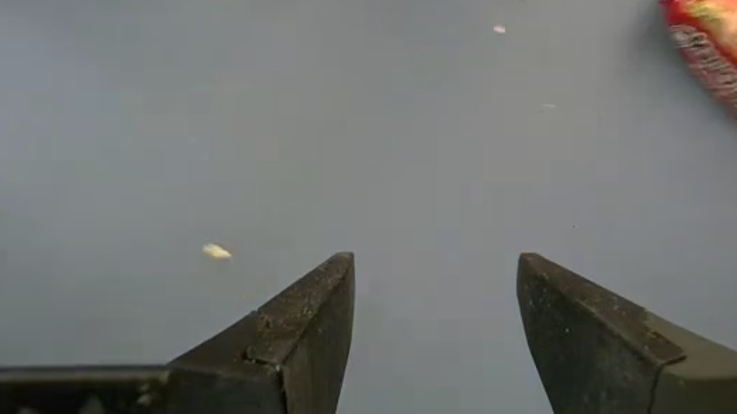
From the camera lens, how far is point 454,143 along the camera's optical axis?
0.22m

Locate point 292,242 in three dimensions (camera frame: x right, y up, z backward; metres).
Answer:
(-0.033, -0.015, -0.201)

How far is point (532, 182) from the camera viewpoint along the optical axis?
0.23 m

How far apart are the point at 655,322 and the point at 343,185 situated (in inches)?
6.08

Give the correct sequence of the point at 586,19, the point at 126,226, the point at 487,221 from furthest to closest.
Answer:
the point at 586,19 → the point at 487,221 → the point at 126,226

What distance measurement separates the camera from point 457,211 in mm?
215

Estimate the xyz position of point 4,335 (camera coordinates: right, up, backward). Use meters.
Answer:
(-0.134, -0.047, -0.177)

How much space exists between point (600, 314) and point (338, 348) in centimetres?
4.7

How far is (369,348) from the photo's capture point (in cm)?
19.5

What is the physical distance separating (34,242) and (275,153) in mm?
99

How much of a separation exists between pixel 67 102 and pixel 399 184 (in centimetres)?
14.8

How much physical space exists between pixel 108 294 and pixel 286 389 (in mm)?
154

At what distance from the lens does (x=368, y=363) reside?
19.3cm

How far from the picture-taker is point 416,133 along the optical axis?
221mm

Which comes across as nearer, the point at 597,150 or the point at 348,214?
the point at 348,214

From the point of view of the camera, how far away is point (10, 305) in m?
0.18

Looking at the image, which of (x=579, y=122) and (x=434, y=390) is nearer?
(x=434, y=390)

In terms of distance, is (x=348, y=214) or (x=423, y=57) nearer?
(x=348, y=214)

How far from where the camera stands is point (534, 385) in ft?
0.66

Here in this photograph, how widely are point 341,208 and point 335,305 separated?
4.87 inches

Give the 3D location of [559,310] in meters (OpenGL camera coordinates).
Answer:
(0.035, -0.019, -0.082)

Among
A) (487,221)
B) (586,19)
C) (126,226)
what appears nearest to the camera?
(126,226)

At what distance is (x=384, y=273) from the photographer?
0.20 meters
